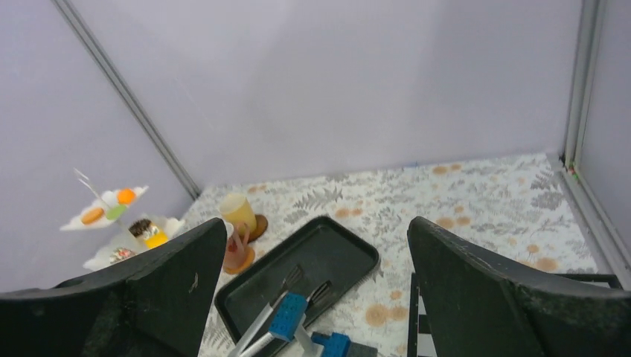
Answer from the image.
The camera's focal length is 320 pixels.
What is the distance between the small cake near (x=152, y=234) and the stand near (x=104, y=219), measured point to point? Use a full sentence.
From the small cake near (x=152, y=234) to the stand near (x=104, y=219) it is 0.110 meters.
depth of the stand near (x=104, y=219)
Use a full sentence.
Along the camera's viewing axis, the stand near (x=104, y=219) is 0.712 meters out.
Judging from the image, how far is point (x=101, y=343) from point (x=157, y=67)? Use a full sentence.
The direct distance between point (x=101, y=343) and point (x=157, y=67) works out to 1.039 meters.
what depth is the small cake near (x=152, y=234) at
Use a full sentence.
The small cake near (x=152, y=234) appears at a camera distance of 0.780 meters.
Tell me how far into the scene point (x=163, y=200) sits, measured from the camera. Use a full sentence.
Point (x=163, y=200) is at a depth of 1.121 meters.
From this vantage point, how far off is point (x=333, y=64)? Use a full sentence.
Point (x=333, y=64) lies at roughly 0.803 meters from the camera.
How far does point (x=443, y=235) lie from the point of view of this shot? Use a full sentence.
The range from the camera to point (x=443, y=235) is 0.112 meters.
how much further is point (x=157, y=67) than point (x=615, y=262) from the cam
Use a full sentence.
The additional distance from the camera to point (x=157, y=67), beyond point (x=615, y=262), is 0.398 meters.
